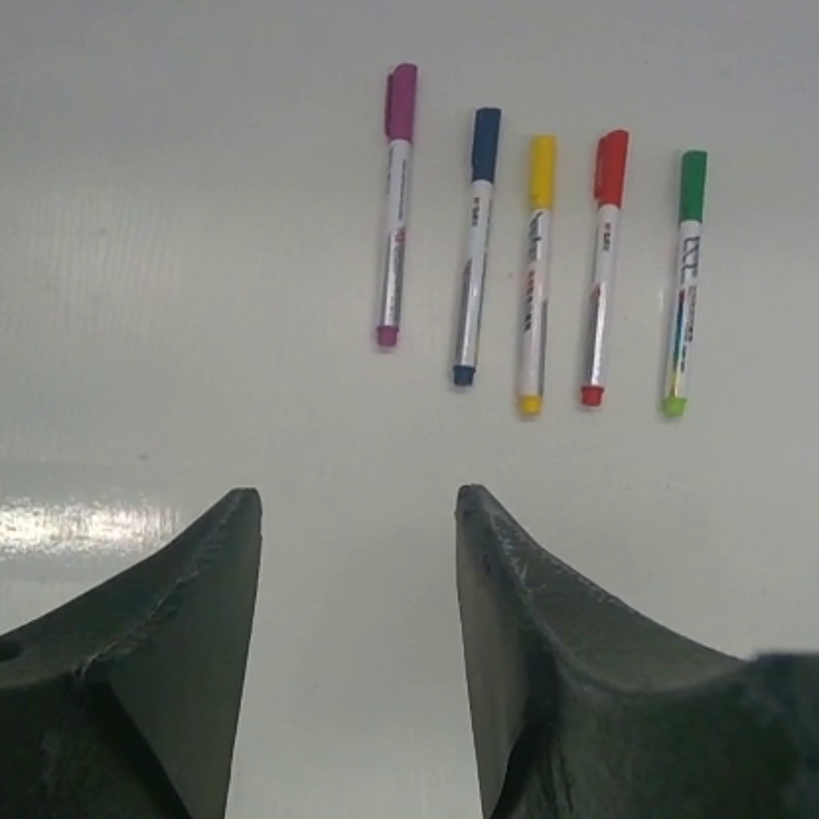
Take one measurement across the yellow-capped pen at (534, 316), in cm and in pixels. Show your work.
Physical span ≈ 13.9 cm
Opposite edges: (529, 415), (544, 137)
Span in the image = √((544 − 529)² + (415 − 137)²) = 278 px
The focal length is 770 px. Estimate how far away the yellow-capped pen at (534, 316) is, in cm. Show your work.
Distance from the camera = focal length × physical span ÷ span in the image = 770 × 13.9 ÷ 278 = 38.5 cm
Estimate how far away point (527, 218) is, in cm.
37.8
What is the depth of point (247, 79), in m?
0.368
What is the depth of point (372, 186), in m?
0.367
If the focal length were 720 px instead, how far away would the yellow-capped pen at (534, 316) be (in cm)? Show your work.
Distance from the camera = focal length × physical span ÷ span in the image = 720 × 13.9 ÷ 278 = 36.0 cm
